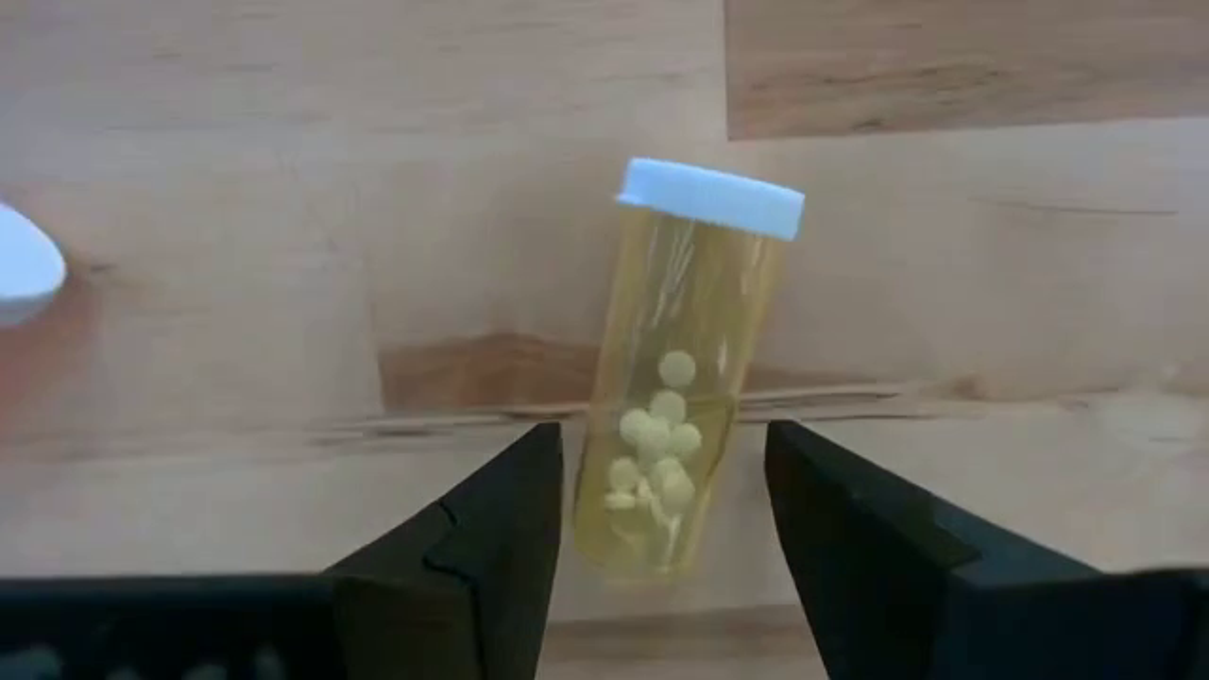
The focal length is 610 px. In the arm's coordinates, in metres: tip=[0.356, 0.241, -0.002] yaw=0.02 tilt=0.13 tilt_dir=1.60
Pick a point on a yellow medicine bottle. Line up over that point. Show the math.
Yellow medicine bottle: at (682, 395)
Spot straight below the gripper: (675, 444)
Error right in the image ≈ 0.000 m
Error up in the image ≈ 0.011 m
Image right, in the arm's axes = (cos(yaw), sin(yaw)) = (cos(0.02), sin(0.02)) = (1.000, 0.020)
Image up, in the arm's axes = (-sin(yaw), cos(yaw)) = (-0.020, 1.000)
Move = error right × image right + error up × image up = 0.000 × (1.000, 0.020) + 0.011 × (-0.020, 1.000) = (0.000, 0.011) m
New position = tip + move = (0.356, 0.241) + (0.000, 0.011) = (0.356, 0.252) m
Distance to move = √(0.000² + 0.011²) = 0.011 m
Lined up before moving (within 0.02 m)? 0.011 < 0.02, so yes
